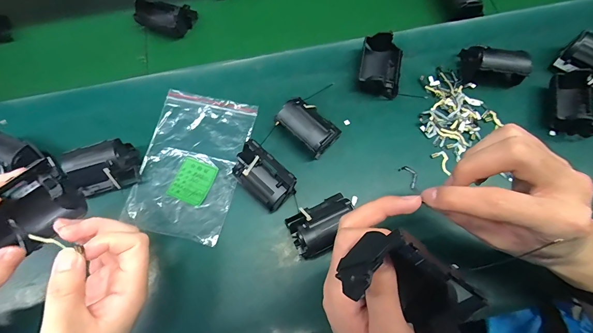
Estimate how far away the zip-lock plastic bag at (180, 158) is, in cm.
37.0
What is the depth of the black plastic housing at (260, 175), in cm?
34.2
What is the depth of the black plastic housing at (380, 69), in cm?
39.3
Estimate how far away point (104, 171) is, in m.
0.33
